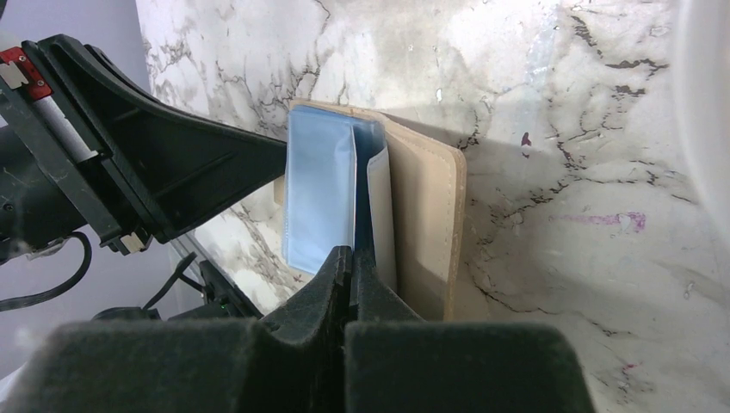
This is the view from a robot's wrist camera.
So which is further, the spot at pixel x=69, y=189 or the spot at pixel x=661, y=111?
Answer: spot at pixel x=69, y=189
The spot at pixel x=156, y=325 — depth? Give it in centimetres.
Answer: 3.4
Where along the depth axis is the spot at pixel x=612, y=219, counting from the camera? Give it in centimetres.
Answer: 10.8
